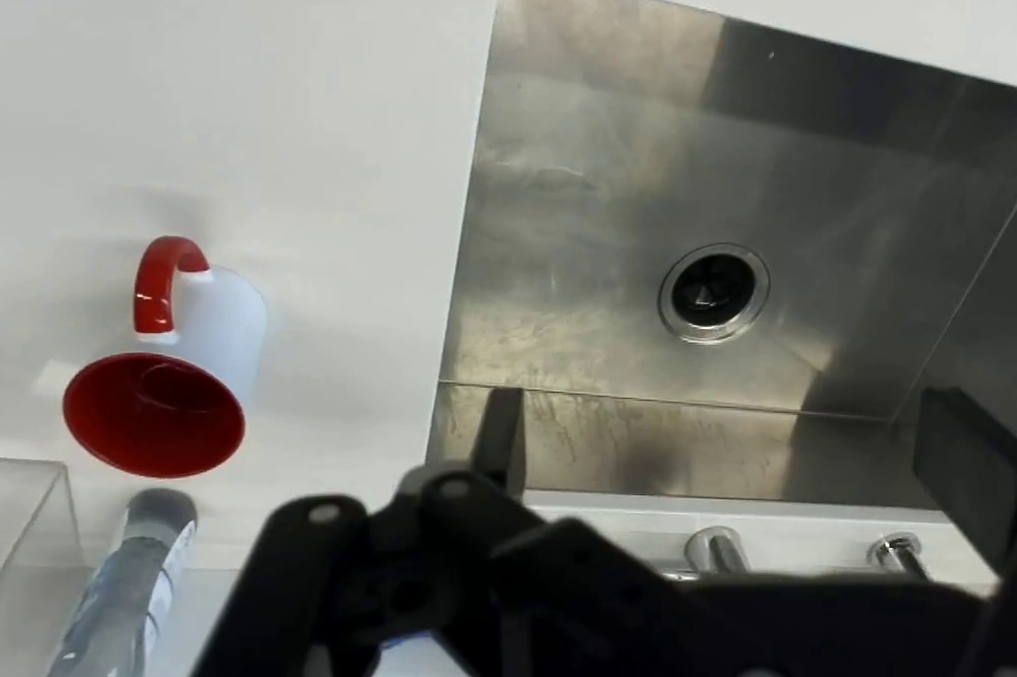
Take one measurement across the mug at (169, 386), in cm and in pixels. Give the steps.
True size ≈ 13.2 cm
Edge pixels: (123, 469), (235, 273)
Size in the image = √((235 - 123)² + (469 - 273)²) = 226 px
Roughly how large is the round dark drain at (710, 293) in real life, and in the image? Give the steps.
True size ≈ 11.4 cm
Edge pixels: (661, 293), (767, 293)
Size in the image = 767 - 661 = 106 px
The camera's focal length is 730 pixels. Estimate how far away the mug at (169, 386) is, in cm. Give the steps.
Distance = focal length × true size / size in the image = 730 × 13.2 / 226 = 42.6 cm
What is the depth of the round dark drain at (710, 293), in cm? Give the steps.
Distance = focal length × true size / size in the image = 730 × 11.4 / 106 = 78.5 cm
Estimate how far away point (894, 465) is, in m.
0.85
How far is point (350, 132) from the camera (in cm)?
43.8
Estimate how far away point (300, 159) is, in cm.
44.2
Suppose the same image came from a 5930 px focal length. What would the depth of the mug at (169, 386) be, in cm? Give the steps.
Distance = focal length × true size / size in the image = 5930 × 13.2 / 226 = 346.4 cm
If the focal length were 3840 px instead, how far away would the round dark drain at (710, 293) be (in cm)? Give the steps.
Distance = focal length × true size / size in the image = 3840 × 11.4 / 106 = 413.0 cm
